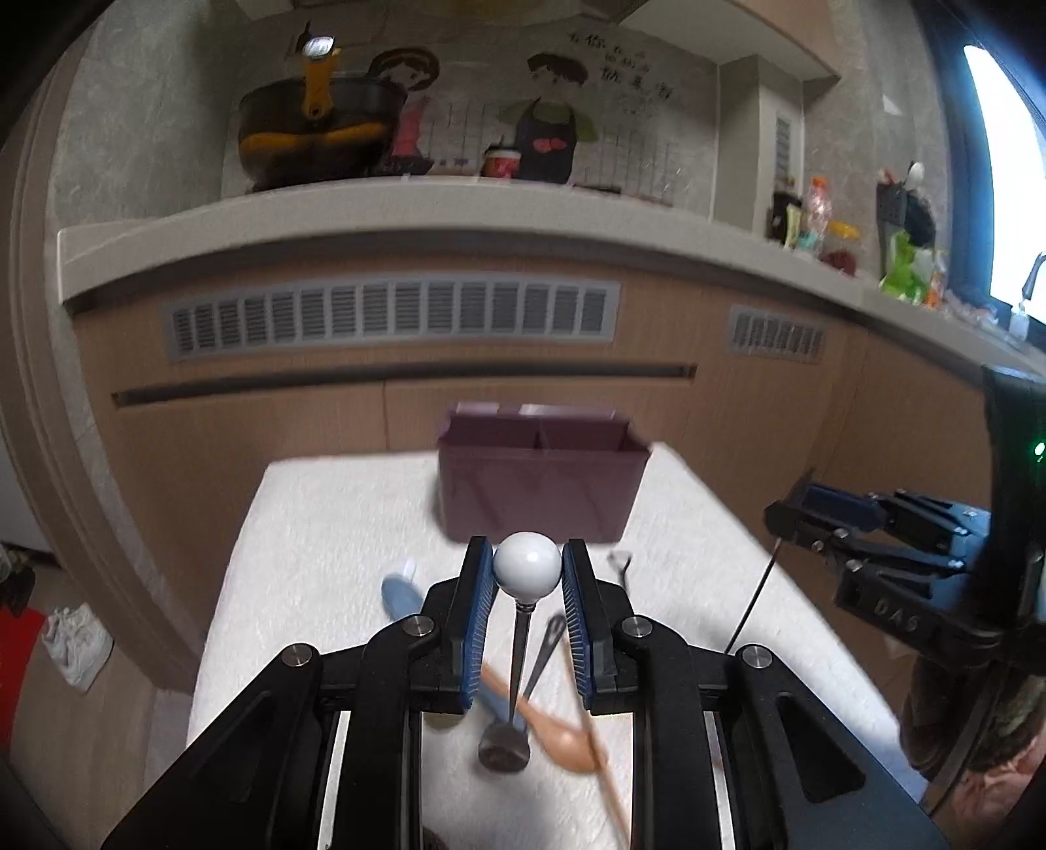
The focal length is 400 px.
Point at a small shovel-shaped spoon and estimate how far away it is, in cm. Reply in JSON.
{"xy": [624, 573], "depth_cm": 35.2}
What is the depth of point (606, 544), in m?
0.39
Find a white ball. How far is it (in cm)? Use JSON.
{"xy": [527, 566], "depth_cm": 10.5}
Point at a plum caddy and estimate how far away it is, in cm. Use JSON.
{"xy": [540, 488], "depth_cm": 34.3}
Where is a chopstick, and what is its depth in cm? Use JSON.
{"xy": [598, 754], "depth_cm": 19.3}
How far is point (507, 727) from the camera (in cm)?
20.7
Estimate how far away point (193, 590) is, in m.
0.53
